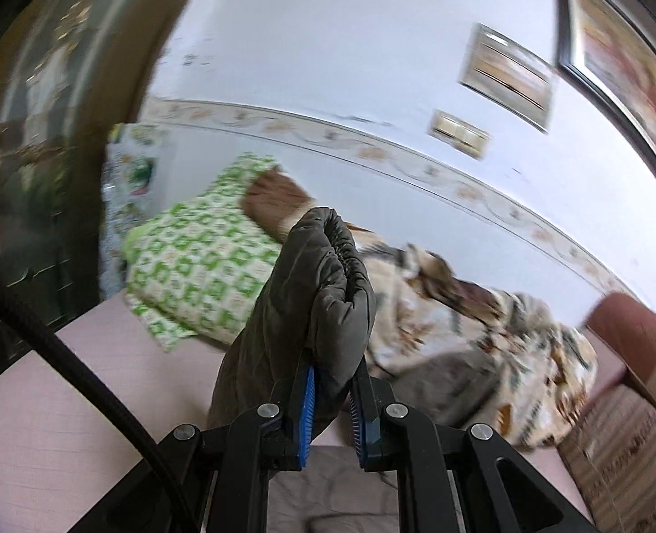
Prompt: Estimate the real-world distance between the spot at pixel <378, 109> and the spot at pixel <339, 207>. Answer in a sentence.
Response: A straight line from the spot at pixel <378, 109> to the spot at pixel <339, 207> would be 314 millimetres long.

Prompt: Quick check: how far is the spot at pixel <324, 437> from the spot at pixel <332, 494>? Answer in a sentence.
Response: The vector from the spot at pixel <324, 437> to the spot at pixel <332, 494> has a length of 153 millimetres.

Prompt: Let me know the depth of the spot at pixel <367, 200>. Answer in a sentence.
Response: From the look of it, the spot at pixel <367, 200> is 756 millimetres from the camera.

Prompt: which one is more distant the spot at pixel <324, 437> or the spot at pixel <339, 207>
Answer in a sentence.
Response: Between the spot at pixel <339, 207> and the spot at pixel <324, 437>, the one that lies farther from the camera is the spot at pixel <339, 207>.

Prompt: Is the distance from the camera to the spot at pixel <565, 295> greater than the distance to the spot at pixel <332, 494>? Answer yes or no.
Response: yes

